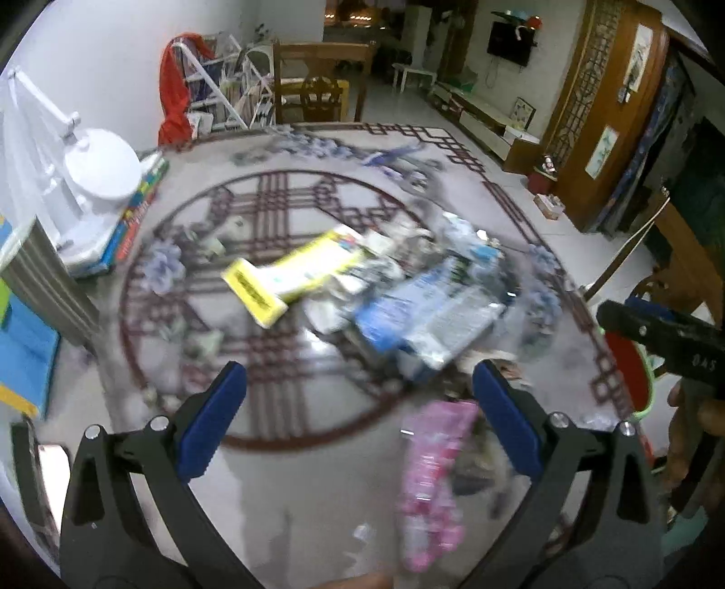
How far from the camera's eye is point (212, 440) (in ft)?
0.237

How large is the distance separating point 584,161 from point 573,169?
0.142 meters

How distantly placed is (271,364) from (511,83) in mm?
3443

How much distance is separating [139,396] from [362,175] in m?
0.461

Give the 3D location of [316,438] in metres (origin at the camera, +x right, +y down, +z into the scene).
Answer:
(-0.037, 0.133, 0.212)

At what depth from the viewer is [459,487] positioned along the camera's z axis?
19.0 centimetres

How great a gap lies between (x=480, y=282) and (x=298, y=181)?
0.324 meters

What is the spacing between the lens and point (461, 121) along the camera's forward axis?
2682 millimetres

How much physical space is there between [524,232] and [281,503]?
51.0 centimetres

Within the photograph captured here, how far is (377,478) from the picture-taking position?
0.640ft

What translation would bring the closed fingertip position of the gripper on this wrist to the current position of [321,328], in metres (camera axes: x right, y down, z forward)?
(-0.039, 0.009, 0.145)

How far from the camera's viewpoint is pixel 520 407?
7.3cm

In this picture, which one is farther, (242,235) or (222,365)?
(242,235)

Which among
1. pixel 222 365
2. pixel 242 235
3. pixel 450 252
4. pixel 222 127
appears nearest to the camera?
pixel 222 365

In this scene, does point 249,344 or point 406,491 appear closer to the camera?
point 406,491

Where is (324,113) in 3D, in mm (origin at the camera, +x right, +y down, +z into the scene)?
(-152, -721, 1012)

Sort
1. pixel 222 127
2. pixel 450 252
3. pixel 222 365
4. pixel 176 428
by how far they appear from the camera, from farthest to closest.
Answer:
1. pixel 222 127
2. pixel 450 252
3. pixel 222 365
4. pixel 176 428

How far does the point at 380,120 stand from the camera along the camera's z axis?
2.581m

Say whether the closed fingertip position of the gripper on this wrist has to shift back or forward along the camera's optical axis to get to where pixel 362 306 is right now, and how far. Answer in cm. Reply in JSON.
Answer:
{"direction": "forward", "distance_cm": 12.5}

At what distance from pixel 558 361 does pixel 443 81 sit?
447.5 cm

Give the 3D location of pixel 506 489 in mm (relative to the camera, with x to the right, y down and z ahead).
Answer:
(141, 197, 186)

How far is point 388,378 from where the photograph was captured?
25.3 centimetres

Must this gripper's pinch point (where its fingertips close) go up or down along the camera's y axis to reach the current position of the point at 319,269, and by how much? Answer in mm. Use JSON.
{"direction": "up", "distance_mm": 49}

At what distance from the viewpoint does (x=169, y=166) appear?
0.455 m

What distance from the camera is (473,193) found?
0.472 metres

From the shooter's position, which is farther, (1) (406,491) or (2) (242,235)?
(2) (242,235)

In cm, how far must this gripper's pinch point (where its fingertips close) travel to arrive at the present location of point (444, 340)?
11.8
